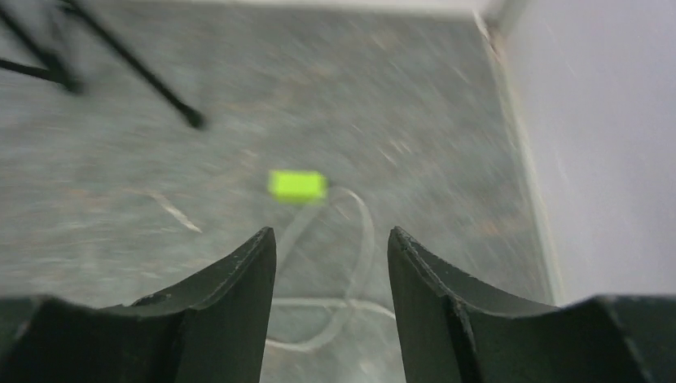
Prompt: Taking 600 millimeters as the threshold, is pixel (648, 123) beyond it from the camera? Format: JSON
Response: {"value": false}

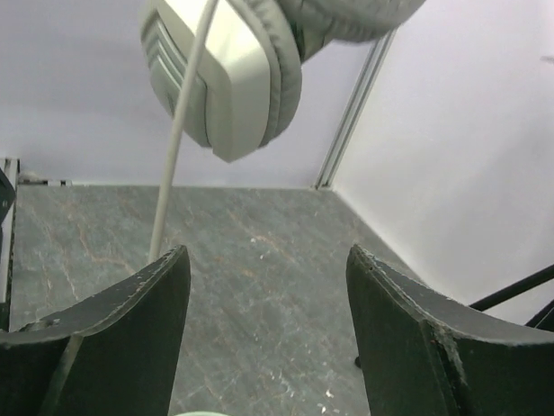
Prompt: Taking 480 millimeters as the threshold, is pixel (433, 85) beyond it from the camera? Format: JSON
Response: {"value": true}

